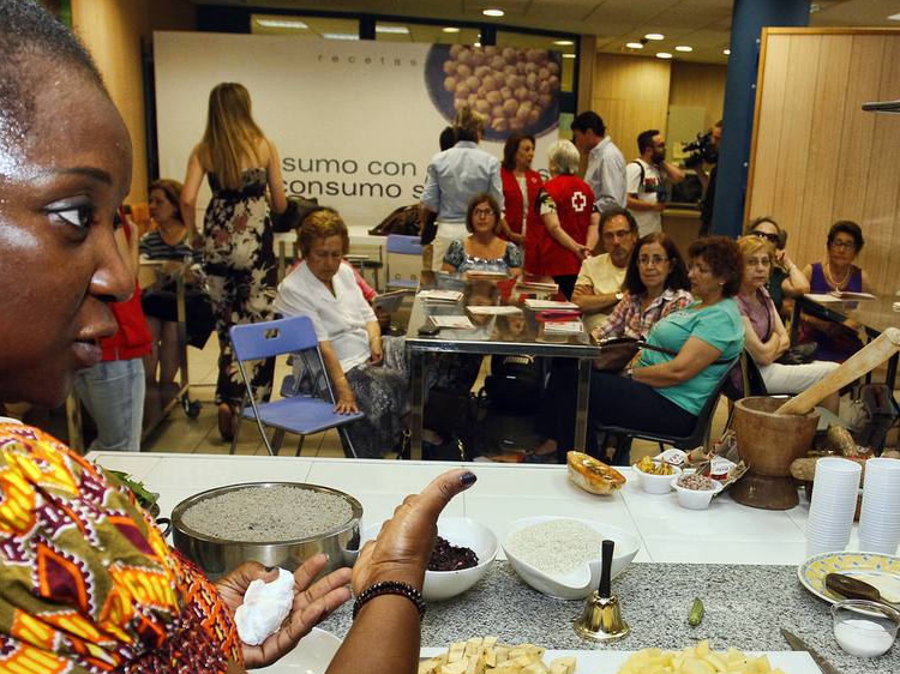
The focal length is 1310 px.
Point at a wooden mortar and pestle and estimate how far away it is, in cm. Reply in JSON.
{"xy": [793, 427], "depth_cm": 213.0}
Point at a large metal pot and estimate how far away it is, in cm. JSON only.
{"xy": [259, 552], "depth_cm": 161.6}
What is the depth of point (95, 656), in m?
0.85
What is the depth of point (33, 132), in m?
0.91
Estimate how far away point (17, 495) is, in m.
0.83
